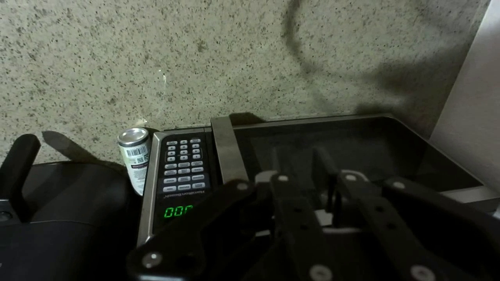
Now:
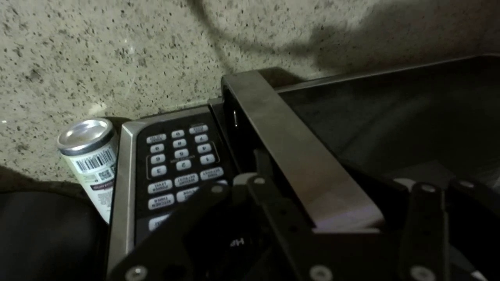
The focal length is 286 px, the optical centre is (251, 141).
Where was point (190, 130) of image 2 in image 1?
[191, 141]
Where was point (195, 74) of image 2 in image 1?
[199, 109]
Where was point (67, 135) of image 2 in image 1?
[123, 135]
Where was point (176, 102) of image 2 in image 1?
[186, 123]
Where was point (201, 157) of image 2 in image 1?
[193, 155]
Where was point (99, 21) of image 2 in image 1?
[150, 78]
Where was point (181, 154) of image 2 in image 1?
[183, 152]
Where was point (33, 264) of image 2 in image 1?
[97, 201]
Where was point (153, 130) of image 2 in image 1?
[170, 138]
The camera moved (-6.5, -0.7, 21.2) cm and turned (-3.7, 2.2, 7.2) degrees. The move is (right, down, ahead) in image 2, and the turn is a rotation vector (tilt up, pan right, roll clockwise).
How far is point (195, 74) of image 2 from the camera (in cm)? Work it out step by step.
In image 1: (199, 109)
Lens distortion: small
With the camera's turn undone = (199, 109) rotated by (3.7, -2.2, -7.2) degrees = (182, 97)
Parallax in y = 97 − 74 = 23 px
Pixels from centre = 97 − 141 = -44 px
Depth = (focal length × move down − pixels from centre × move ahead) / parallax = (286 × (-0.7) − (-44) × 21.2) / 23 = (-200.2 − (-932.8)) / 23 = 732.6 / 23 = 31.9 cm
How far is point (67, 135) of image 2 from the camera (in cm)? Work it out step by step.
In image 1: (123, 135)
Lens distortion: small
With the camera's turn undone = (123, 135) rotated by (3.7, -2.2, -7.2) degrees = (108, 133)
Parallax in x = 108 − 67 = 41 px
Pixels from centre = 108 − 251 = -143 px
Depth = (focal length × move right − pixels from centre × move ahead) / parallax = (286 × (-6.5) − (-143) × 21.2) / 41 = (-1859 − (-3031.6)) / 41 = 1172.6 / 41 = 28.6 cm
